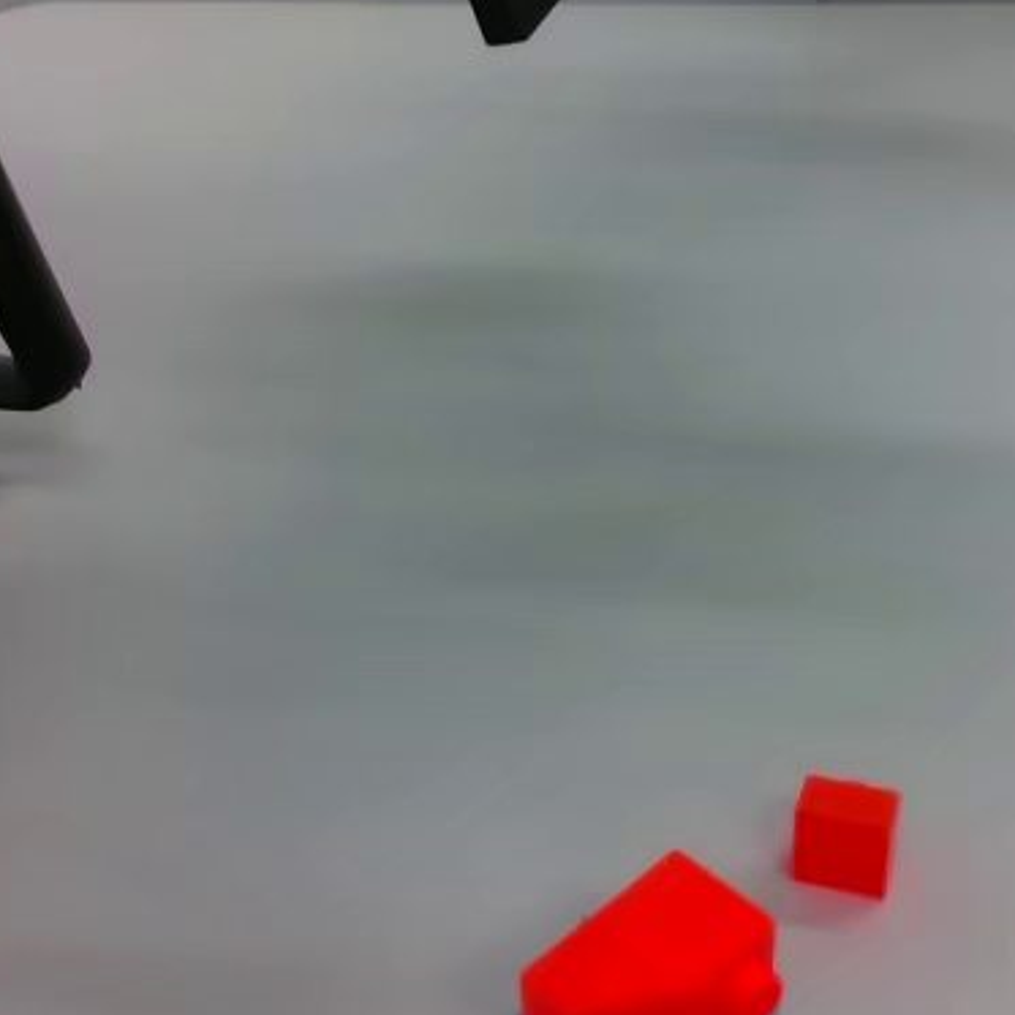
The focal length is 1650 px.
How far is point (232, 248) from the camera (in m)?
0.519
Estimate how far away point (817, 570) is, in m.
0.351
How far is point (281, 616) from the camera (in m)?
0.345
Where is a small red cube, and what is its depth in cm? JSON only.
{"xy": [847, 834], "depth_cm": 26.6}
